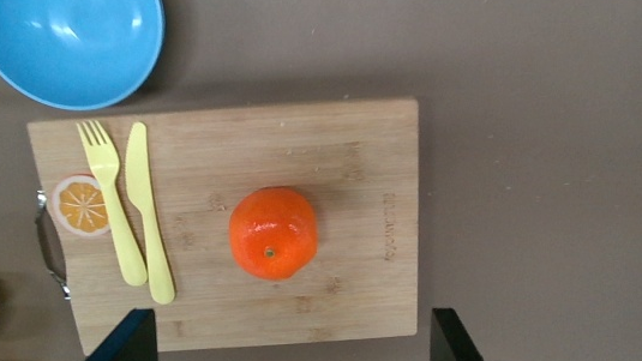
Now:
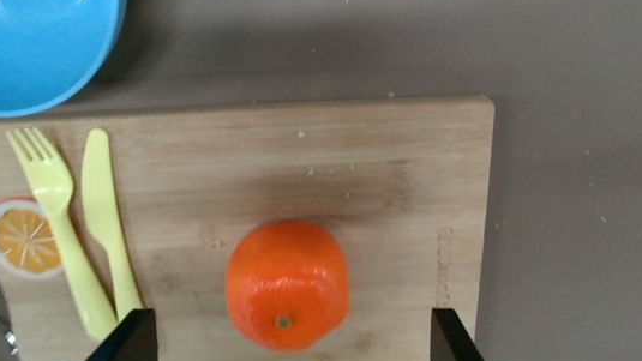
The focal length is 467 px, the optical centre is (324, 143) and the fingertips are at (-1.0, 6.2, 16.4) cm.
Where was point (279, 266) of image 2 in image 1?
[266, 215]
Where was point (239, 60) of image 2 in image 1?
[238, 74]
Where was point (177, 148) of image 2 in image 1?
[194, 135]
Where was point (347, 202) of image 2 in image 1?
[316, 174]
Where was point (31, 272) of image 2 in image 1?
[85, 231]
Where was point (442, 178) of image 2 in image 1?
[384, 155]
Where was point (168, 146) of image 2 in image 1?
[188, 135]
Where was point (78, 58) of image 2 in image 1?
[129, 72]
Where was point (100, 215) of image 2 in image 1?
[137, 186]
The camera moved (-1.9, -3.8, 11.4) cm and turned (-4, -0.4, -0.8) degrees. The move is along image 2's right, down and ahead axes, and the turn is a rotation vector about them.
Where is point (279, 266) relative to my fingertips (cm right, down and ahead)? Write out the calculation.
In image 1: (266, 215)
Lens distortion: small
Corrected for the turn = (266, 215) rotated by (4, 0.4, 0.8) degrees = (269, 181)
Disparity in y = 181 − 266 = -85 px
Pixels from centre = 181 − 143 = 38 px
Depth = (focal length × move down − pixels from centre × move ahead) ÷ disparity = (467 × (-3.8) − 38 × 11.4) ÷ (-85) = (-1774.6 − 433.2) ÷ (-85) = -2207.8 ÷ (-85) = 26.0 cm
Right of the camera = (x − centre x) × depth ÷ focal length = (279 − 324) × 26.0 ÷ 467 = -2.5 cm
Down from the camera = (y − centre y) × depth ÷ focal length = (266 − 143) × 26.0 ÷ 467 = 6.8 cm
From the fingertips = (right, down, depth) − fingertips = (-2.5, 6.8, 26.0) − (-1.0, 6.2, 16.4) = (-1.5, 0.6, 9.6) cm
Between the fingers? no
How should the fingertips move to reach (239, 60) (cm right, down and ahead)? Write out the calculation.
In image 1: (238, 74)
Lens distortion: small
Corrected for the turn = (238, 74) rotated by (4, 0.4, 0.8) degrees = (241, 39)
Disparity in y = 39 − 60 = -21 px
Pixels from centre = 39 − 143 = -104 px
Depth = (focal length × move down − pixels from centre × move ahead) ÷ disparity = (467 × (-3.8) − (-104) × 11.4) ÷ (-21) = (-1774.6 − (-1185.6)) ÷ (-21) = -589 ÷ (-21) = 28.0 cm
Right of the camera = (x − centre x) × depth ÷ focal length = (239 − 324) × 28.0 ÷ 467 = -5.1 cm
Down from the camera = (y − centre y) × depth ÷ focal length = (60 − 143) × 28.0 ÷ 467 = -5.0 cm
From the fingertips = (right, down, depth) − fingertips = (-5.1, -5.0, 28.0) − (-1.0, 6.2, 16.4) = (-4.1, -11.2, 11.6) cm
Between the fingers? no
